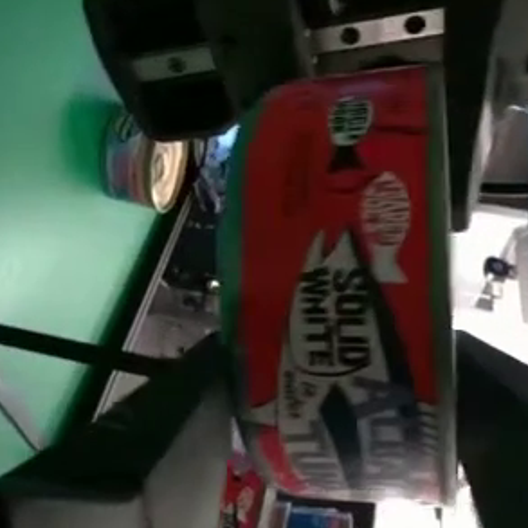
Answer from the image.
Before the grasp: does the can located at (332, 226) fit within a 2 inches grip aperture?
yes
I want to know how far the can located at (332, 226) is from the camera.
approx. 3.6 inches
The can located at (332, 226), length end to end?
approx. 2.9 inches
